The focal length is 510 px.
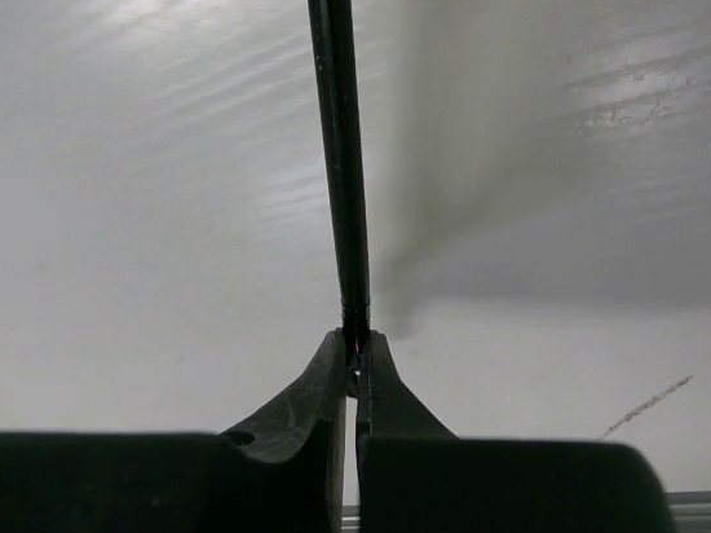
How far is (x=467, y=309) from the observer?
0.167 metres

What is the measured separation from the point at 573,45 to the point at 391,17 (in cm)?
4.0

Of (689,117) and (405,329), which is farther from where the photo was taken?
(405,329)

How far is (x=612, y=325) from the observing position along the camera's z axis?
16.0 centimetres

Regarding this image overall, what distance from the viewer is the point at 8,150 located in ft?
0.513

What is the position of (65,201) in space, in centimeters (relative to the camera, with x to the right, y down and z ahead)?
(-9.3, -2.1, 16.6)

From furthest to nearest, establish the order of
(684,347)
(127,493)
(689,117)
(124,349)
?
1. (124,349)
2. (684,347)
3. (689,117)
4. (127,493)

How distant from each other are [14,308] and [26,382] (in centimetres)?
6.0

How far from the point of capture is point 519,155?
5.04 inches

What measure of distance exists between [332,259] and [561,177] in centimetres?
7.2

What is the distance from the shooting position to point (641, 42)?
0.106 meters

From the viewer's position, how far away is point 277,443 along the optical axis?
0.233 ft

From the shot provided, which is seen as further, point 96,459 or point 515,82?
point 515,82

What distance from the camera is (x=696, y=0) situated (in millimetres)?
99

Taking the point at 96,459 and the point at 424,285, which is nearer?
the point at 96,459

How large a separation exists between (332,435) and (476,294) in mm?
98

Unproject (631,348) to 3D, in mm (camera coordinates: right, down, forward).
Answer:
(93, 28, 166)

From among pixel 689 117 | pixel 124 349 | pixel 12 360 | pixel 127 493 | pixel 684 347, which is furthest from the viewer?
pixel 12 360

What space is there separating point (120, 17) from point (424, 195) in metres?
0.087

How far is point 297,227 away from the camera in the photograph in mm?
156

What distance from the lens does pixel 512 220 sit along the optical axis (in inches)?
5.55

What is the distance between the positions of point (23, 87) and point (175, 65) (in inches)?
1.83

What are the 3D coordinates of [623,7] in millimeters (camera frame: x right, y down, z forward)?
(55, -53, 102)
